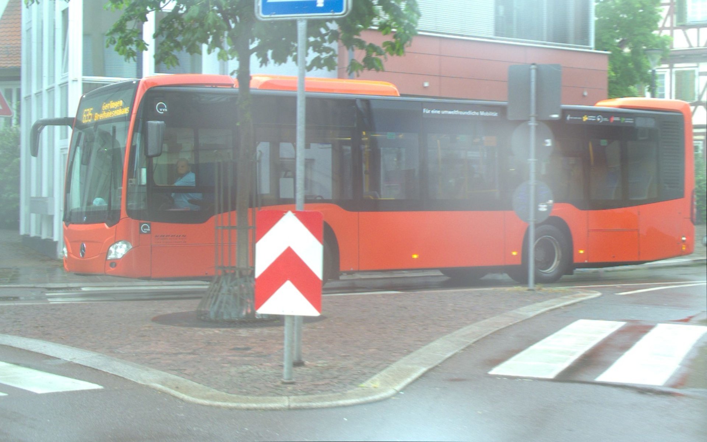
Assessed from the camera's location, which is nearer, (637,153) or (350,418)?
(350,418)

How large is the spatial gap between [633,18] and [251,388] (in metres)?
27.1

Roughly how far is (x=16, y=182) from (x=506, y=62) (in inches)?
535

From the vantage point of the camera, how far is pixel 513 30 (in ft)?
87.4

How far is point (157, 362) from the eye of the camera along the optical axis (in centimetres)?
999

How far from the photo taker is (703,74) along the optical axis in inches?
1989

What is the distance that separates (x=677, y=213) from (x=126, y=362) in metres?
13.1

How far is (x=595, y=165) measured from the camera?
800 inches

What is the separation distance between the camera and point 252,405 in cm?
884

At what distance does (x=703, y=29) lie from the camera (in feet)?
165

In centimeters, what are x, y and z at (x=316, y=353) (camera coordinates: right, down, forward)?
(-30, 119, 1106)

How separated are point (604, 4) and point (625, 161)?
8.53 meters

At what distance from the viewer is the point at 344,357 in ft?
35.0

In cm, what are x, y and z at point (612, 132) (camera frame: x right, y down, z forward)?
(425, -136, 2052)

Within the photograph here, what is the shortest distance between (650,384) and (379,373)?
2159 millimetres

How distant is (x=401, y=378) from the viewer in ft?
30.1

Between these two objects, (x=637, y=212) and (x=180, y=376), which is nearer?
(x=180, y=376)

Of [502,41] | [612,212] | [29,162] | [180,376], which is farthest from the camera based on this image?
[29,162]

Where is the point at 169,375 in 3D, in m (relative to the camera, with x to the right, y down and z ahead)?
(-1.35, 1.17, 9.38)

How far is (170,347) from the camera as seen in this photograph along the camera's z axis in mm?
11224

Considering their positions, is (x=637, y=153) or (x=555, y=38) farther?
(x=555, y=38)

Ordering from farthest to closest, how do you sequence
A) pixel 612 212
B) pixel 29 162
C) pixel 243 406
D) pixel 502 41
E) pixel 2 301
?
pixel 29 162, pixel 502 41, pixel 612 212, pixel 2 301, pixel 243 406

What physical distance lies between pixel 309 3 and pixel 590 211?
11212mm
